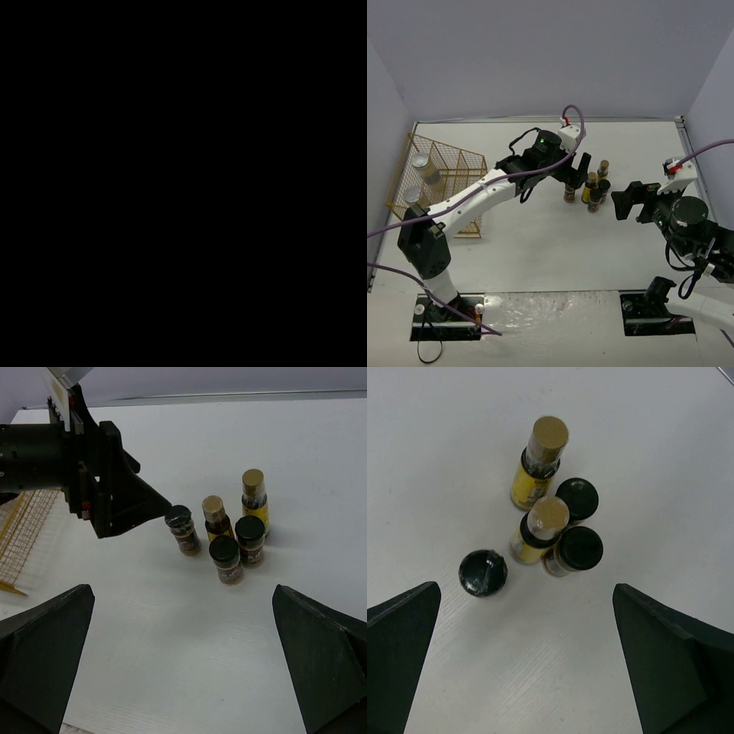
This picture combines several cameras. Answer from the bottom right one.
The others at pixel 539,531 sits 3.2 in from the gripper's fingertips.
